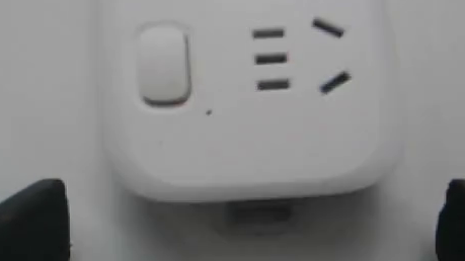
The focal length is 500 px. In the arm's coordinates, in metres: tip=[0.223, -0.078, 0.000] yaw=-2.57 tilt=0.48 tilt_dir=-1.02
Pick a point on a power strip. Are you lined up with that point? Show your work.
Power strip: at (248, 59)
Where the gripper would land: (257, 227)
Offset right in the image ≈ -0.002 m
Offset up in the image ≈ 0.039 m
Image right, in the arm's axes = (cos(yaw), sin(yaw)) = (cos(-2.57), sin(-2.57)) = (-0.841, -0.541)
Image up, in the arm's axes = (-sin(yaw), cos(yaw)) = (0.541, -0.841)
Move = offset right × image right + offset up × image up = -0.002 × (-0.841, -0.541) + 0.039 × (0.541, -0.841) = (0.023, -0.032) m
Target = tip + move = (0.223, -0.078) + (0.023, -0.032) = (0.246, -0.110) m
Length of the move = √(0.023² + (-0.032)²) = 0.039 m
Lined up (within 0.02 m)? 0.039 ≥ 0.02, so no
